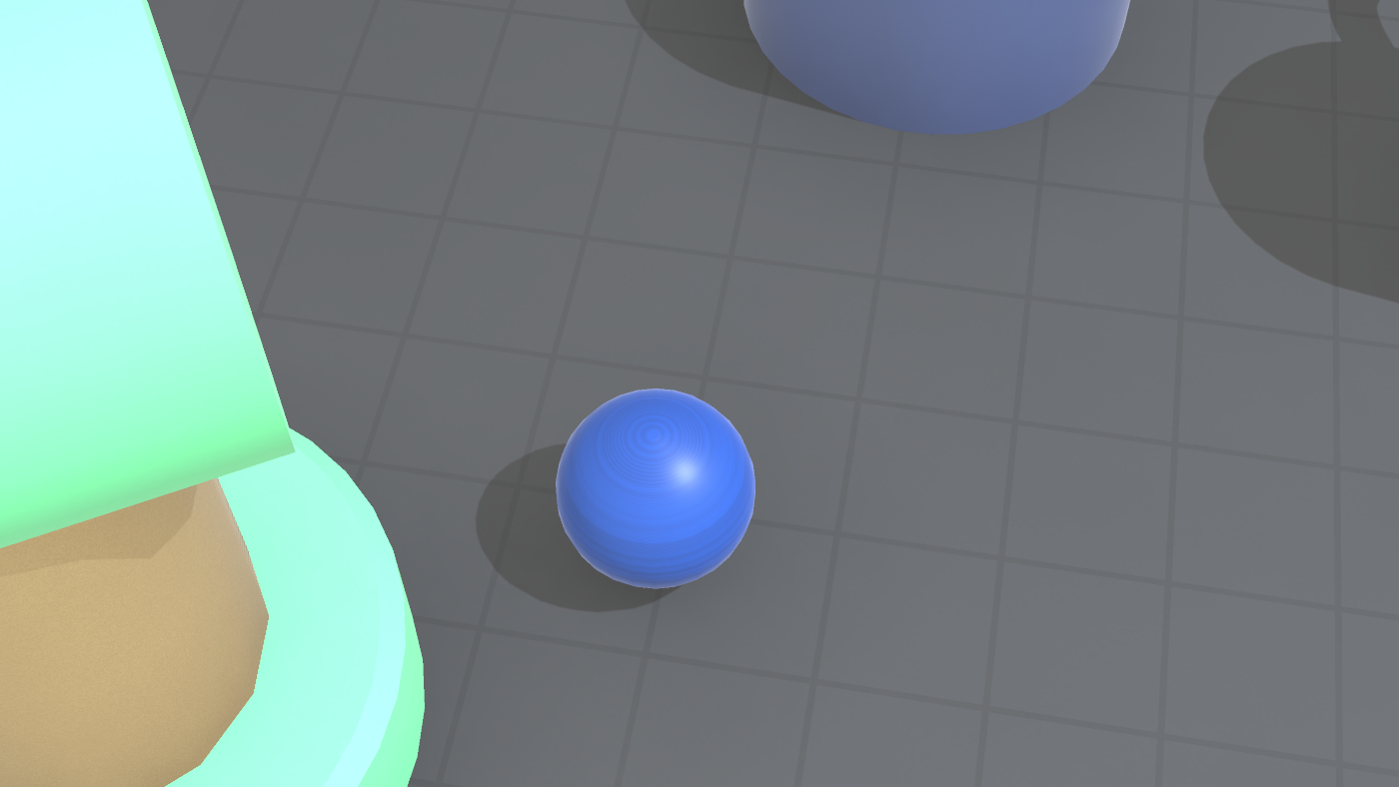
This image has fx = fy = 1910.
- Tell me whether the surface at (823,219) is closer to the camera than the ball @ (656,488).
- no
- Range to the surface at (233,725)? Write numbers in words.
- thirty-four centimetres
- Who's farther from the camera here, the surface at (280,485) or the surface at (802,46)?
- the surface at (802,46)
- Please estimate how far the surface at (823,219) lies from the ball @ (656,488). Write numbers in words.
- eleven centimetres
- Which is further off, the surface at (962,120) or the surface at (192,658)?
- the surface at (962,120)
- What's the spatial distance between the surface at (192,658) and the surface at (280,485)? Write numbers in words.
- six centimetres
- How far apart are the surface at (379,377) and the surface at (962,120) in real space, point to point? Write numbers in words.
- fifteen centimetres
